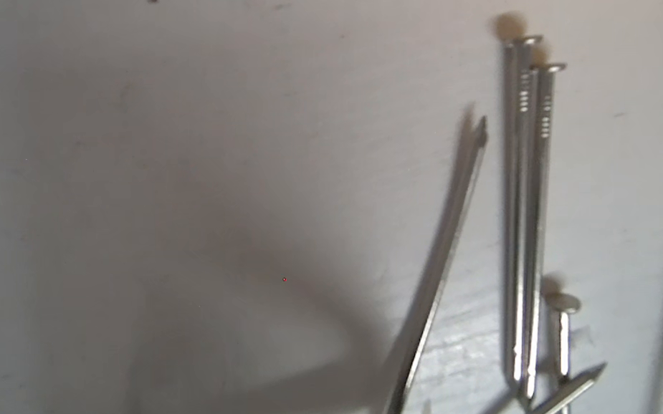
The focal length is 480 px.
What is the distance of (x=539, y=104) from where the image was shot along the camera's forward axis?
10.3 centimetres

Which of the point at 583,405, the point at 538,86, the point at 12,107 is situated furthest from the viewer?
the point at 583,405

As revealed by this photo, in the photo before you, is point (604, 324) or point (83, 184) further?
point (604, 324)

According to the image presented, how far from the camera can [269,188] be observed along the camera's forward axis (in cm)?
9.5

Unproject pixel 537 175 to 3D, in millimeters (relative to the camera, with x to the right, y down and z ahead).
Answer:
(43, -7, 106)

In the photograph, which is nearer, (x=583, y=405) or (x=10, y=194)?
(x=10, y=194)

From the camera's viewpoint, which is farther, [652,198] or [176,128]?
[652,198]

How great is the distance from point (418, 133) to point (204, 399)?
68 millimetres

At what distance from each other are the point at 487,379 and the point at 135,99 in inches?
3.73

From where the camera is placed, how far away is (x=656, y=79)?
0.354ft

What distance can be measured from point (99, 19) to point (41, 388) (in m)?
0.069

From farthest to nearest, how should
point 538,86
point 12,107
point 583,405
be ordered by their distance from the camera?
point 583,405 → point 538,86 → point 12,107

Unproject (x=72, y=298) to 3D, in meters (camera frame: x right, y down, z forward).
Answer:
(-0.051, 0.017, 0.092)

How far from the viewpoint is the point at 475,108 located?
3.96 inches

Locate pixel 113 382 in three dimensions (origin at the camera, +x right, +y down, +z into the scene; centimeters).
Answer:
(-4.5, 3.3, 9.7)

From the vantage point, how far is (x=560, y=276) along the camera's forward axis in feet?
0.374

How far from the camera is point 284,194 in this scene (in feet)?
0.315

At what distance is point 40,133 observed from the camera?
0.084 metres

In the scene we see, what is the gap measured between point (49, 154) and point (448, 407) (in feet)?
0.323

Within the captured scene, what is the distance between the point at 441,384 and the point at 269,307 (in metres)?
0.043

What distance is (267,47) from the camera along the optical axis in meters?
0.089

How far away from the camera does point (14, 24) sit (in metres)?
0.079

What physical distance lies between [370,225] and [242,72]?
0.128 feet
